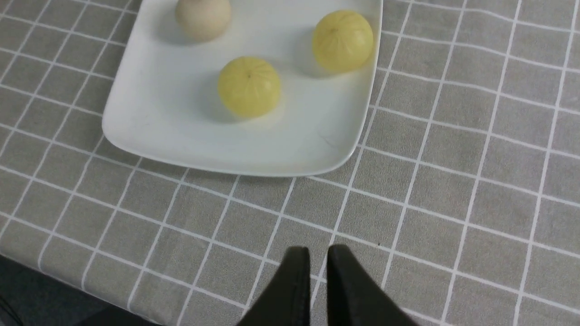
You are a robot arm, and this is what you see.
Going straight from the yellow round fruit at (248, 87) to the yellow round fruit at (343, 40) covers nine centimetres.
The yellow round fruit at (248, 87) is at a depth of thirty-five centimetres.
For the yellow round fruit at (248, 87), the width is five centimetres.
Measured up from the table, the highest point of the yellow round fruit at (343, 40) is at five centimetres.
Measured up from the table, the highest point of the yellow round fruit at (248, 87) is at five centimetres.
